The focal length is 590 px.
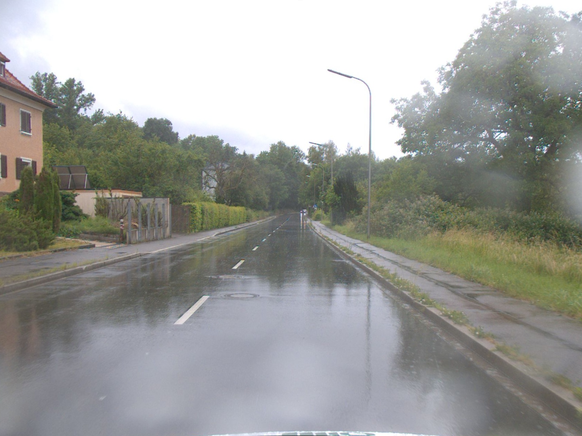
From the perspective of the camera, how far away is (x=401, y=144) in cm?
3954

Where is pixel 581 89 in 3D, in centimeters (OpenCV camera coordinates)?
(1635, -692, 3279)

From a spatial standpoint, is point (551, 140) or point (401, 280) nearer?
point (401, 280)

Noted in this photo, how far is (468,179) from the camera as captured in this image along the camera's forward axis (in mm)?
38182

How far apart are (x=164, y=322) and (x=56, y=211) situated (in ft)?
57.0

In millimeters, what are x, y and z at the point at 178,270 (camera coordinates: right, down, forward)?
(-8602, 3825, 45084)

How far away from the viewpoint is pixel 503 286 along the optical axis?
36.8ft

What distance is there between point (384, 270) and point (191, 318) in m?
6.90

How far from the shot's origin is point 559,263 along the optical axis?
1274 cm

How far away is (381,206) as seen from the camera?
40.2 meters

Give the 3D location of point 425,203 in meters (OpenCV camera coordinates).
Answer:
(7.12, -0.75, 31.08)

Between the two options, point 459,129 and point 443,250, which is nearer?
point 443,250

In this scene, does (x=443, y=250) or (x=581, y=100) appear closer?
(x=443, y=250)

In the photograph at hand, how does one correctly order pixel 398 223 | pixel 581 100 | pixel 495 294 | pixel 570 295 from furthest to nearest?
pixel 581 100, pixel 398 223, pixel 495 294, pixel 570 295

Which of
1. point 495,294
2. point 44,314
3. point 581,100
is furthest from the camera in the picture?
point 581,100

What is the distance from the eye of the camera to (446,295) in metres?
10.4

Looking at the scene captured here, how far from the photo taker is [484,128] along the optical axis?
38.0m

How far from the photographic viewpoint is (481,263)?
15.2 metres

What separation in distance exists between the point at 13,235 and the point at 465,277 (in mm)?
13692

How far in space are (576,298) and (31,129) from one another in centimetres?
3825

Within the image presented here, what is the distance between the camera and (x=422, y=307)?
9.42 metres

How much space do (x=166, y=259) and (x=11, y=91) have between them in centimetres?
1346

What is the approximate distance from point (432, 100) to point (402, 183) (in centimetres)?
947
